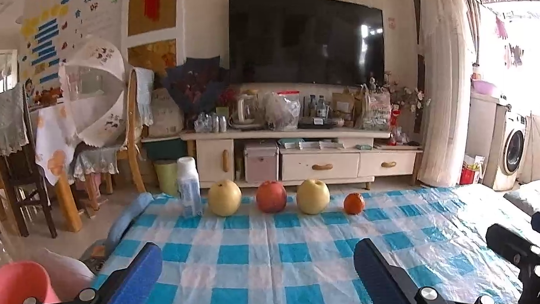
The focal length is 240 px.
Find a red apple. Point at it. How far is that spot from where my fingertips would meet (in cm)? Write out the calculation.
Where the fingertips would meet: pixel (256, 238), depth ≈ 13.1 cm
Red apple: pixel (270, 193), depth ≈ 55.0 cm
Ahead = object depth − fingertip depth = 55.0 − 13.1 = 41.9 cm
Right of the fingertips ≈ 3.2 cm
Down from the fingertips ≈ 0.4 cm
Distance = √(ahead² + right² + down²) = √(41.9² + 3.2² + 0.4²) = 42.0 cm
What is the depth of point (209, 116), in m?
1.47
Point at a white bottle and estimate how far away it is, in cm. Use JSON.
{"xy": [188, 180], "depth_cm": 51.4}
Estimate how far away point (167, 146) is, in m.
1.57
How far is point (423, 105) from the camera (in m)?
1.50
